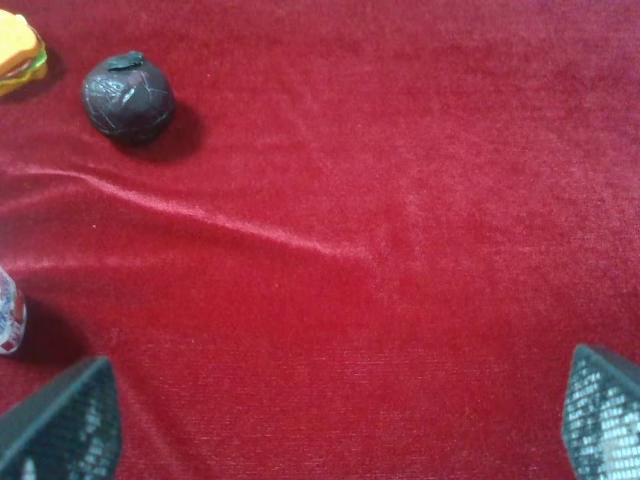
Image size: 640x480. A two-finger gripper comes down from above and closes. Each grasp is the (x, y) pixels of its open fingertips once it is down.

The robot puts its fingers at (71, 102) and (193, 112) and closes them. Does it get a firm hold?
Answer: Yes

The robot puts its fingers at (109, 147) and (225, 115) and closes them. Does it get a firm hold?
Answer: No

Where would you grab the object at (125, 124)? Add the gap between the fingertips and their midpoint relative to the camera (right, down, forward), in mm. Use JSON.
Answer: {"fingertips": [[72, 126], [188, 94]], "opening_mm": 80, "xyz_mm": [-127, -91, 415]}

